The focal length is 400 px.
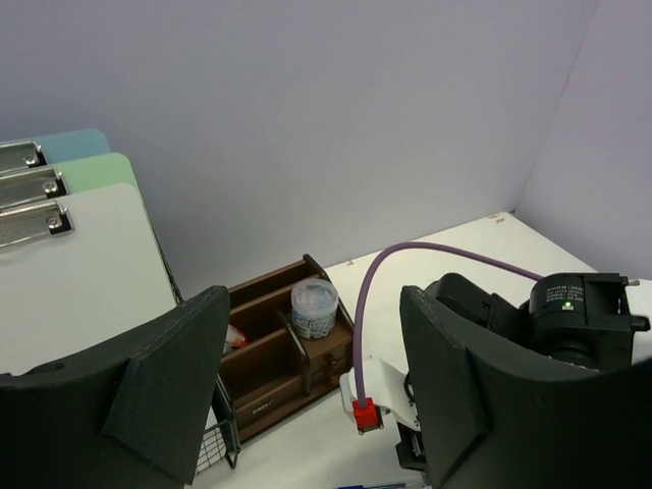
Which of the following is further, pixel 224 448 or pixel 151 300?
pixel 224 448

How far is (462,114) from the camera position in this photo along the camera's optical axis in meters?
0.709

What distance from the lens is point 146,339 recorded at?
0.092 meters

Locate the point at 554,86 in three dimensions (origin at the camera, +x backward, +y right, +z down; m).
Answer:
(-0.792, 0.454, -0.328)

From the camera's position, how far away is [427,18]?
0.568 metres

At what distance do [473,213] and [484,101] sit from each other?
10.42 inches

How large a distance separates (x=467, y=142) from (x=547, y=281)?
49.9 cm

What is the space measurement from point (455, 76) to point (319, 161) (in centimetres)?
27.3

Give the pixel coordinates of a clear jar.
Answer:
(314, 302)

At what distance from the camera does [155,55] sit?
1.412 feet

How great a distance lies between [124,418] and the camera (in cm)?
7.6

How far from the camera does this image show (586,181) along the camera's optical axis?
0.824 meters

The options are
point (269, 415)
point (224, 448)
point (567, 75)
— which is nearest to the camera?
point (224, 448)

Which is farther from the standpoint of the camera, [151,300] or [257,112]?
[257,112]

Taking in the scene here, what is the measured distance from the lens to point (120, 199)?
0.362 meters

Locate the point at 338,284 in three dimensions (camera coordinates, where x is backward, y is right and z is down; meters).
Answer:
(-0.723, 0.018, 0.064)

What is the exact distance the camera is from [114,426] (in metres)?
0.072

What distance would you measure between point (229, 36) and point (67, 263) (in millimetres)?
303
